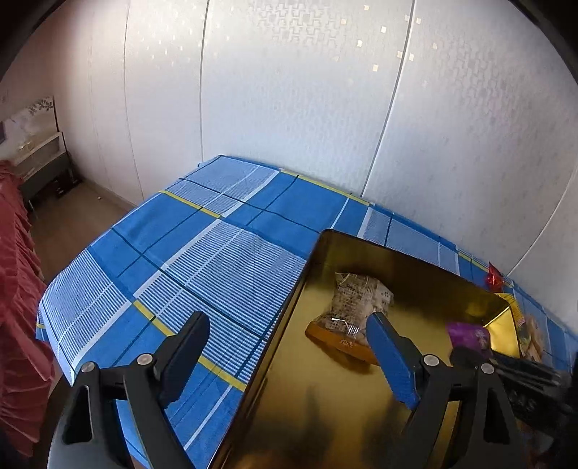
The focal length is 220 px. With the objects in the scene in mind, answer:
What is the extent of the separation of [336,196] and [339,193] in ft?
0.034

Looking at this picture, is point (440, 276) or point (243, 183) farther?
point (243, 183)

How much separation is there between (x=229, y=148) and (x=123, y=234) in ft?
0.989

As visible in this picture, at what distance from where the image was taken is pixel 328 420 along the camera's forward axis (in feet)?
0.451

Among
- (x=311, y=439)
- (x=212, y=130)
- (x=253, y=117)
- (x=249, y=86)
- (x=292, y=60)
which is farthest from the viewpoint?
(x=212, y=130)

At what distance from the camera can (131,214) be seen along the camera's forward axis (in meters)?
0.274

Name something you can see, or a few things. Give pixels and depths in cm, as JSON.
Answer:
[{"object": "worktop", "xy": [202, 253], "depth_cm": 24.1}]

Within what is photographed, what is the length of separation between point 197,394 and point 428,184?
0.422 meters

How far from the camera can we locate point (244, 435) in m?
0.122

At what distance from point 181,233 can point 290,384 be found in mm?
214

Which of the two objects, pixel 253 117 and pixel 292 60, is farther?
pixel 253 117

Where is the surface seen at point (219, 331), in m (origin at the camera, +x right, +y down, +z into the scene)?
(-0.060, 0.070, 0.182)

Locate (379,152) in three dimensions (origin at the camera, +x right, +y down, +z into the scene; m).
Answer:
(0.153, -0.166, 0.320)

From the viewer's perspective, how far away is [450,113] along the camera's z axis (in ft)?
0.719

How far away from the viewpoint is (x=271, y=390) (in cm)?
15.1

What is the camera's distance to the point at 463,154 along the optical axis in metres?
0.247

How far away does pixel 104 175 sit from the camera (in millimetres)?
828

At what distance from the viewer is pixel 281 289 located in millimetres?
222
